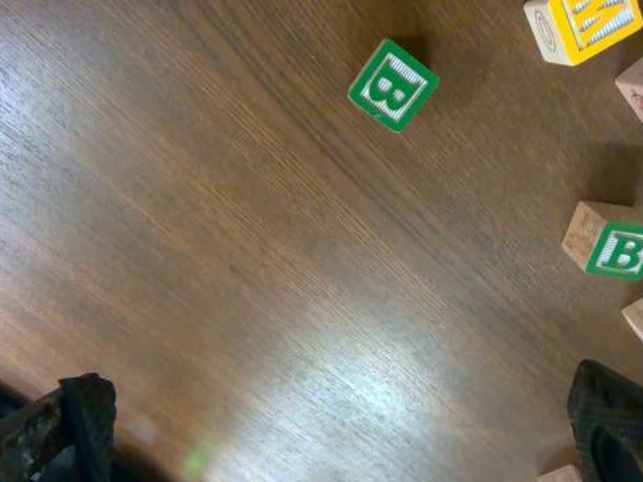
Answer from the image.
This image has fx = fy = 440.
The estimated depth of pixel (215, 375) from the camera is 32 cm.
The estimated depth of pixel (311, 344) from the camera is 30 cm.
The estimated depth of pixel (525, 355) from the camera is 28 cm.
